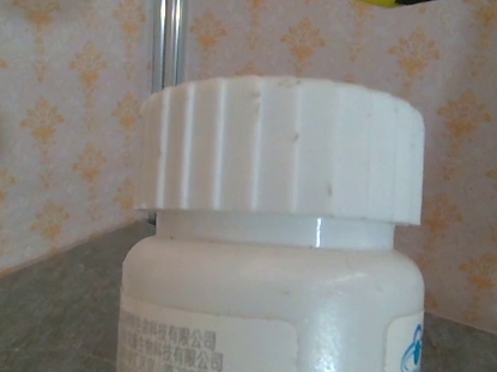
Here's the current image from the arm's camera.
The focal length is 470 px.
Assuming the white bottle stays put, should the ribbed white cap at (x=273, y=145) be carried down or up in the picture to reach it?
Down.
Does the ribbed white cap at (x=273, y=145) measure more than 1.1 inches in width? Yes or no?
No.
